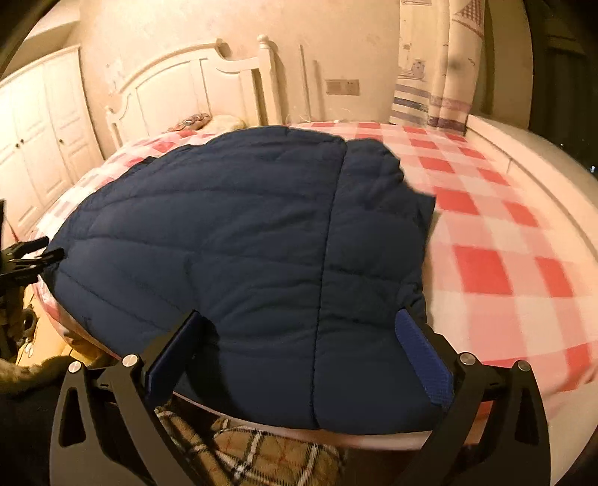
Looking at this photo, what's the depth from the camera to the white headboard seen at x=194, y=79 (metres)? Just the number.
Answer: 1.007
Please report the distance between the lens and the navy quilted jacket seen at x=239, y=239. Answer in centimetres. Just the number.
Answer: 13.2
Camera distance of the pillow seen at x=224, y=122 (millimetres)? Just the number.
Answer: 1072
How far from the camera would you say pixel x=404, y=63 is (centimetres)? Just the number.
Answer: 62.4
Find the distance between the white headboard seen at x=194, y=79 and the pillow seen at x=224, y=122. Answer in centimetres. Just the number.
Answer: 41.0
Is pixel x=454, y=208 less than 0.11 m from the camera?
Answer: No.
